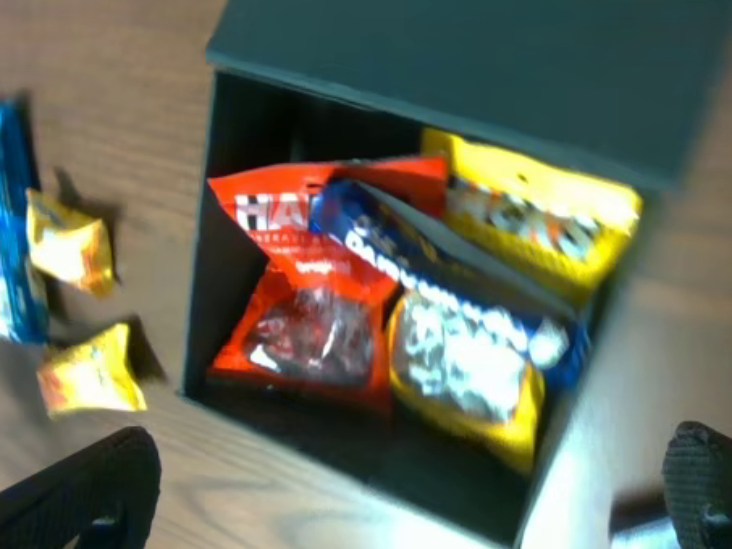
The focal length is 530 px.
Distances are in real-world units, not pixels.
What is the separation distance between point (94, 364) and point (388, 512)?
24.2 cm

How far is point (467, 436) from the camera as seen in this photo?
0.290 meters

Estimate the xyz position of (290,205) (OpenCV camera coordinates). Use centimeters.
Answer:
(-3.6, -3.3, 25.6)

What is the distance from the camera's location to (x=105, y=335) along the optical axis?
0.412m

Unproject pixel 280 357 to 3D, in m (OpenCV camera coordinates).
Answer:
(-0.046, 0.046, 0.293)

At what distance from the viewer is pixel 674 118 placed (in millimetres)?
181

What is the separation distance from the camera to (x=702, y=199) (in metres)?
0.234

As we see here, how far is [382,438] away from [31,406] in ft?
1.224

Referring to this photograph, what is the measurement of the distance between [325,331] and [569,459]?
161 mm

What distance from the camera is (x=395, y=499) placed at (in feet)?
0.849

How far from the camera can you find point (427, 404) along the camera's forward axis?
0.967 feet

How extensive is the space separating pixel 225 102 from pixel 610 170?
0.169 m

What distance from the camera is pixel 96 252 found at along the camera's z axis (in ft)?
1.238

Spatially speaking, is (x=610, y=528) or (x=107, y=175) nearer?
(x=610, y=528)

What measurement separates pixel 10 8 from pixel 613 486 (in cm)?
49.6

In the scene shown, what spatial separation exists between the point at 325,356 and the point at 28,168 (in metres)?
0.275

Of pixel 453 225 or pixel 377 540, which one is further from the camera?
pixel 377 540

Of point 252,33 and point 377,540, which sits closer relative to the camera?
point 252,33

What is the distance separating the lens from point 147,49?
0.337m

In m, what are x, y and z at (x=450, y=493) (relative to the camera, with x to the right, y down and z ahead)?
(0.043, 0.111, 0.264)

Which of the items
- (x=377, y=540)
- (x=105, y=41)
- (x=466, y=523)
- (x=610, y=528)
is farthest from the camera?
(x=377, y=540)

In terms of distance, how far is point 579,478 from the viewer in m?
0.298

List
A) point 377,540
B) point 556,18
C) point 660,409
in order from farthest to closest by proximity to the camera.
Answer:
point 377,540 > point 660,409 > point 556,18
